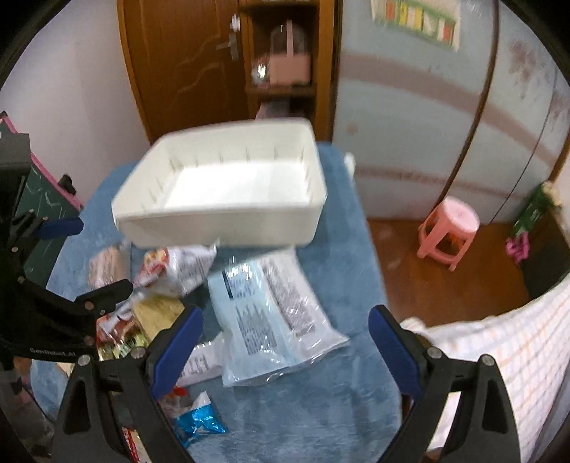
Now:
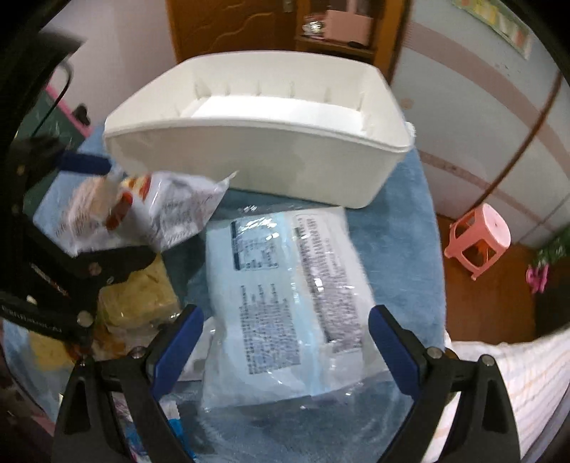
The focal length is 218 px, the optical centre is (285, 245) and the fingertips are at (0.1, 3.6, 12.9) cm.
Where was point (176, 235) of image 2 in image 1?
[190, 285]
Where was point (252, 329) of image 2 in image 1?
[245, 329]
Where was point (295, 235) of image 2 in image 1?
[262, 273]
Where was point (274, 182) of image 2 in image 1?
[244, 238]
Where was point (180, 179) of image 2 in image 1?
[186, 250]
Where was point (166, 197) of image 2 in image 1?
[181, 264]
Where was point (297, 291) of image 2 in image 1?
[268, 305]
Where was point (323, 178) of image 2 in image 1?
[274, 232]
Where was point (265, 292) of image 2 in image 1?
[250, 308]
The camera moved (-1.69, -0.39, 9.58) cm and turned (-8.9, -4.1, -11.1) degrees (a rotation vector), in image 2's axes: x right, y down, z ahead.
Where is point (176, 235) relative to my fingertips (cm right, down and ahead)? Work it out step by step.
Match in image 1: (190, 285)
Lens distortion: small
With the camera's turn undone = (190, 285) rotated by (8.9, 4.1, 11.1) degrees = (206, 234)
Disparity in x = 206 - 176 = 30 px
Pixels from centre = 206 - 285 = -79 px
Depth = (focal length * move right - pixels from centre * move ahead) / disparity = (218 * (-1.69) - (-79) * 9.58) / 30 = (-368.42 - (-756.82)) / 30 = 388.4 / 30 = 12.9 cm
Right of the camera: about -7.0 cm
Down from the camera: about -0.6 cm
From the fingertips = (right, down, depth) - fingertips = (-7.0, -0.6, 12.9) - (0.1, 3.6, 12.9) = (-7.1, -4.2, 0.0) cm
Is that point where the fingertips would close? no
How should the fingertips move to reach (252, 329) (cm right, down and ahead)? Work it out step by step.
Match in image 1: (245, 329)
Lens distortion: too large to triangulate
Depth: about 11.4 cm
Right of the camera: about -1.9 cm
Down from the camera: about 4.6 cm
From the fingertips = (right, down, depth) - fingertips = (-1.9, 4.6, 11.4) - (0.1, 3.6, 12.9) = (-2.0, 1.0, -1.5) cm
Is that point where the fingertips would close? yes
